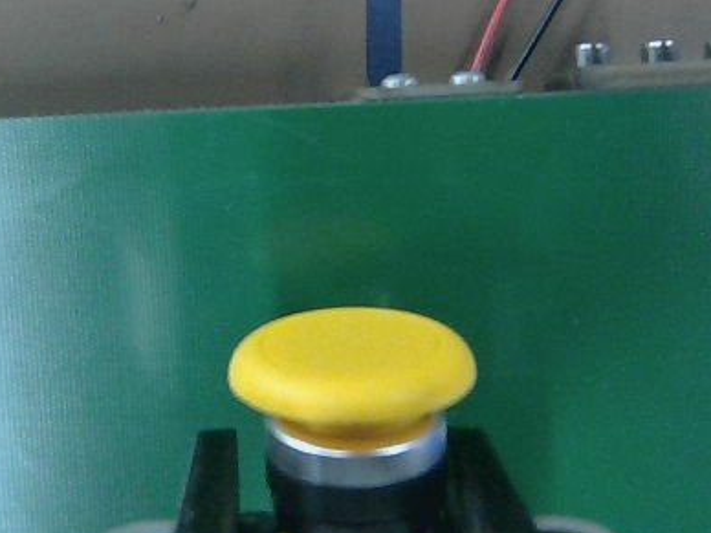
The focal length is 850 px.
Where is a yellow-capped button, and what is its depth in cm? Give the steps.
Position in the image: (339, 376)
Opposite edges: (229, 377), (475, 377)
Apparent span = 475 − 229 = 246 px
True span ≈ 4.2 cm
Depth = focal length × true span ÷ apparent span = 850 × 4.2 ÷ 246 = 14.5 cm
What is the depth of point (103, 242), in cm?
18.1
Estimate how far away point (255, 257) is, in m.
0.181
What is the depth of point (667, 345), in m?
0.181
